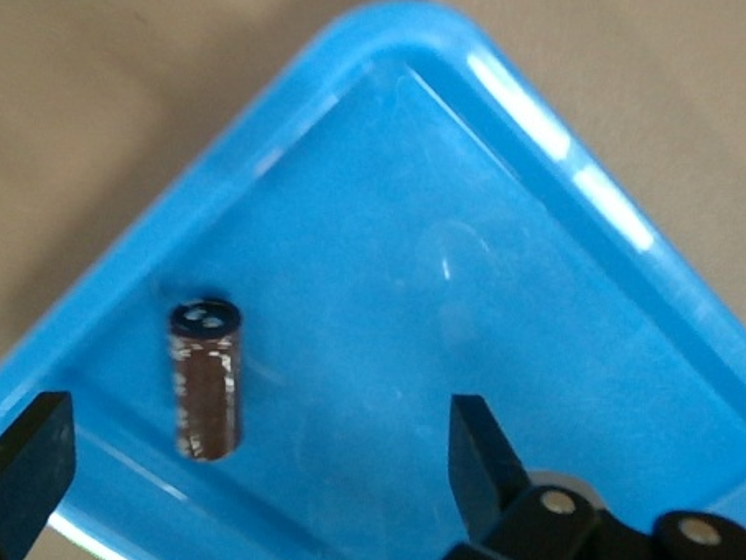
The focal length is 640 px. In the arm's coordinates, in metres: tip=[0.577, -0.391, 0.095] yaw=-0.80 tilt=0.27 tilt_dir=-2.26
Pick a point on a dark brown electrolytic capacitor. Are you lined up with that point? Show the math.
Dark brown electrolytic capacitor: pixel (206, 379)
Going straight down, the gripper lands at: (267, 257)
Gap right in the picture: about -0.025 m
Gap up in the picture: about -0.040 m
Picture right, in the arm's axes = (cos(yaw), sin(yaw)) = (cos(-0.80), sin(-0.80)) = (0.697, -0.717)
Picture up, in the arm's axes = (-sin(yaw), cos(yaw)) = (0.717, 0.697)
Move = gap right * picture right + gap up * picture up = -0.025 * (0.697, -0.717) + (-0.040) * (0.717, 0.697) = (-0.046, -0.010) m
New position = tip + move = (0.577, -0.391) + (-0.046, -0.010) = (0.531, -0.401) m
Distance to move = sqrt((-0.046)^2 + (-0.010)^2) = 0.047 m
Lined up (within 0.02 m)? 0.047 >= 0.02, so no
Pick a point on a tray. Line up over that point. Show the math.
Tray: pixel (509, 264)
Going straight down, the gripper lands at: (267, 257)
Gap right in the picture: about 0.098 m
Gap up in the picture: about -0.006 m
Picture right, in the arm's axes = (cos(yaw), sin(yaw)) = (cos(-0.80), sin(-0.80)) = (0.697, -0.717)
Picture up, in the arm's axes = (-sin(yaw), cos(yaw)) = (0.717, 0.697)
Move = gap right * picture right + gap up * picture up = 0.098 * (0.697, -0.717) + (-0.006) * (0.717, 0.697) = (0.064, -0.074) m
New position = tip + move = (0.577, -0.391) + (0.064, -0.074) = (0.641, -0.465) m
Distance to move = sqrt(0.064^2 + (-0.074)^2) = 0.098 m
Lined up to begin with (within 0.02 m)? 0.098 >= 0.02, so no
